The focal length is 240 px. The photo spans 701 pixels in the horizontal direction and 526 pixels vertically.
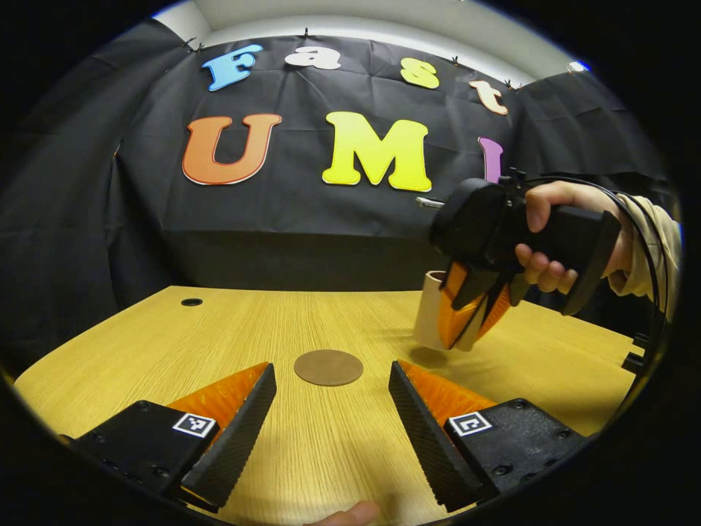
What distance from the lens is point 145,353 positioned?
216mm

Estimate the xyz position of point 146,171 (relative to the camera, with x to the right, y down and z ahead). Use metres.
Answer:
(-0.579, -0.313, 0.447)

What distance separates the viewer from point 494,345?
1.126 feet

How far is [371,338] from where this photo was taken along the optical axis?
0.38 meters

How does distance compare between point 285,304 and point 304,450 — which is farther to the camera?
point 285,304

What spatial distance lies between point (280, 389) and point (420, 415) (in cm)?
19.2

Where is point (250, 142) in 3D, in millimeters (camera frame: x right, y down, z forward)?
(-274, -394, 554)

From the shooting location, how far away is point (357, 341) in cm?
36.4

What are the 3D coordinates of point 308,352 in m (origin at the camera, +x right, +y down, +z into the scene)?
(-0.058, 0.142, 0.309)

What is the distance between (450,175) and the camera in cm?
69.8

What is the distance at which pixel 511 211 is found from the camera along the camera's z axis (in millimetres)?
173

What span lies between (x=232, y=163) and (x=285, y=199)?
7.85 inches

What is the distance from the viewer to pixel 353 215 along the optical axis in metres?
0.65

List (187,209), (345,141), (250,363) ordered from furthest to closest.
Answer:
(345,141)
(187,209)
(250,363)

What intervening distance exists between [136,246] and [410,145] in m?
0.90

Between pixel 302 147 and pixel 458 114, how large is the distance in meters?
0.65

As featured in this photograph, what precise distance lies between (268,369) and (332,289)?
0.54 metres

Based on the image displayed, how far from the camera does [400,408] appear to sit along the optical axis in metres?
0.11

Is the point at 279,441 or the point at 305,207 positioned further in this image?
the point at 305,207

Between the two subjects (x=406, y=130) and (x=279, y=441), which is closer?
(x=279, y=441)

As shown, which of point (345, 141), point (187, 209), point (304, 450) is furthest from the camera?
point (345, 141)

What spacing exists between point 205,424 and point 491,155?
40.87 inches

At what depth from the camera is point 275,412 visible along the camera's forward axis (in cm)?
18.0
